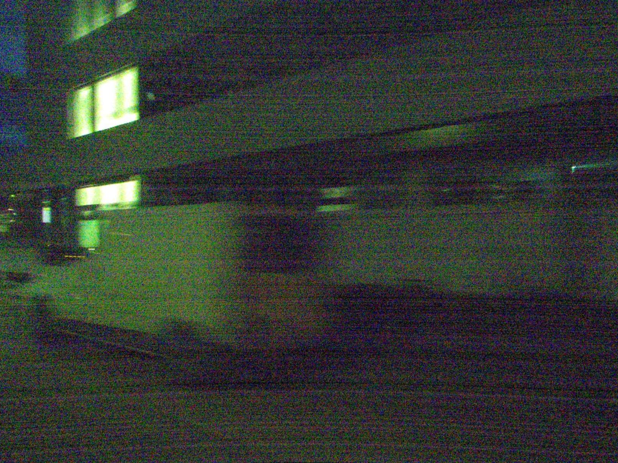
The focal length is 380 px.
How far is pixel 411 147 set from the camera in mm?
7707

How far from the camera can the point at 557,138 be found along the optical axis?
709 centimetres

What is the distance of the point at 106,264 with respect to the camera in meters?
4.67

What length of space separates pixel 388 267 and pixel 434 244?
3.74ft

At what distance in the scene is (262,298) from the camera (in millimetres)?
3823

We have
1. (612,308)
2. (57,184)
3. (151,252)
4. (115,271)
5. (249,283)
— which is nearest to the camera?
(249,283)

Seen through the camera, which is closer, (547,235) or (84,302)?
(84,302)

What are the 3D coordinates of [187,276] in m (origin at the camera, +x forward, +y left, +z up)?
(3.91, 1.27, -0.45)

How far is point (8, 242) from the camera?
1731 cm

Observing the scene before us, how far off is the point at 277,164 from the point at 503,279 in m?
5.56

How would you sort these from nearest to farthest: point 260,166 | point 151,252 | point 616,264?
point 151,252, point 616,264, point 260,166

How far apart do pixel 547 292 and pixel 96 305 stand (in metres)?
7.37

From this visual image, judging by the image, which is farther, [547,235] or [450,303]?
[547,235]

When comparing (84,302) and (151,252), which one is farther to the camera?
(84,302)

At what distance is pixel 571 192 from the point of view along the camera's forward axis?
6571 millimetres

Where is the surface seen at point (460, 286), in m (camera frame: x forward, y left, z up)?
(7.94, -3.16, -1.11)

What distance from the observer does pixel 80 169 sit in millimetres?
13901

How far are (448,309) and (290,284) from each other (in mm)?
3135

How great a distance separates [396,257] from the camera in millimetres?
8642

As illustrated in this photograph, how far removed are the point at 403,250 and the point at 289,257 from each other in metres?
4.88

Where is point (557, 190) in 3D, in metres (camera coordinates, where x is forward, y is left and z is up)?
(7.12, -4.59, 0.73)

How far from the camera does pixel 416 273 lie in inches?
331

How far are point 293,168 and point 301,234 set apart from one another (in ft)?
14.9
